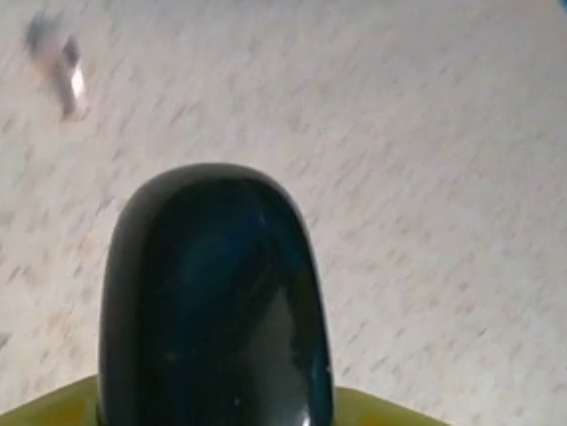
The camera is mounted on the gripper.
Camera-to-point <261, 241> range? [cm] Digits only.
6.9
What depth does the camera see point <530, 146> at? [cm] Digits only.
47.0
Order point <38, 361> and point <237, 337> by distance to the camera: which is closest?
point <237, 337>
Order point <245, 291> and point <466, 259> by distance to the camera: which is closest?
point <245, 291>
